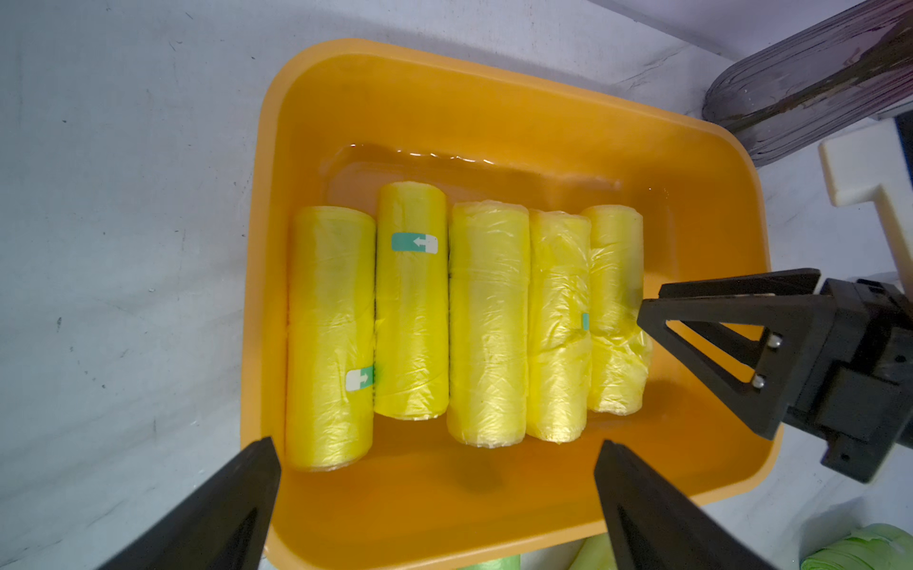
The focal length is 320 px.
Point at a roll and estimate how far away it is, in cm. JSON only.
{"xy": [331, 248], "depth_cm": 15.0}
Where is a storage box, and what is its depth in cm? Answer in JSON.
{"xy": [375, 113], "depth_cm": 19.4}
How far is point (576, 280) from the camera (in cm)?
19.0
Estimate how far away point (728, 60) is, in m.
0.366
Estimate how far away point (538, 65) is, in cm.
28.3
